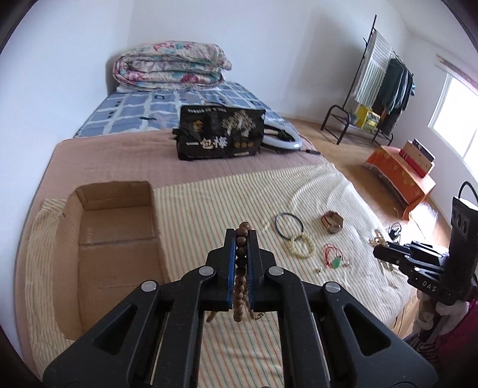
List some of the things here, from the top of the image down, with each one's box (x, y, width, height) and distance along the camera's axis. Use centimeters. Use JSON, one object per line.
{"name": "black metal clothes rack", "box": [320, 14, 73, 132], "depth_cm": 180.2}
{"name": "folded floral quilt", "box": [113, 41, 119, 50], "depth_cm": 87.2}
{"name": "black printed bag", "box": [174, 105, 91, 55], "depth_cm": 44.4}
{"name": "wristwatch", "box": [321, 211, 23, 23], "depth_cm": 41.3}
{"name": "white bead bracelet", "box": [289, 233, 27, 26], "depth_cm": 35.5}
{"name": "red string bracelet", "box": [323, 243, 21, 26], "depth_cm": 34.4}

